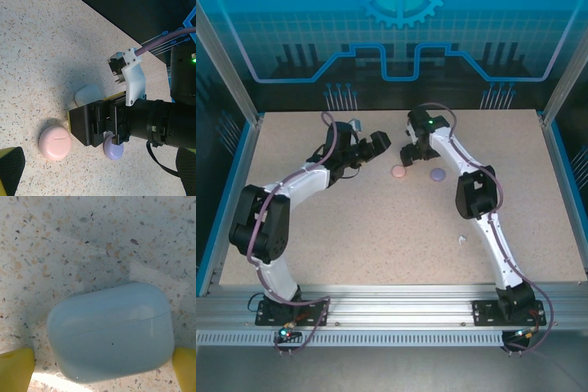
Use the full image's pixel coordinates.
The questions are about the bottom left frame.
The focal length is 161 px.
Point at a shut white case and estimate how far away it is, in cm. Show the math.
Location: (110, 330)
Edge pixels: (51, 346), (171, 320)
Size in pixels = sqrt((171 - 51)^2 + (346 - 320)^2) = 123 px
Actual size ≈ 6.1 cm
Distance from the camera = focal length * actual size / size in pixels = 161 * 6.1 / 123 = 8.0 cm
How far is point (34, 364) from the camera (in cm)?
9.4
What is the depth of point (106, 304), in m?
0.075
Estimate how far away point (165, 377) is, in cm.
9.5
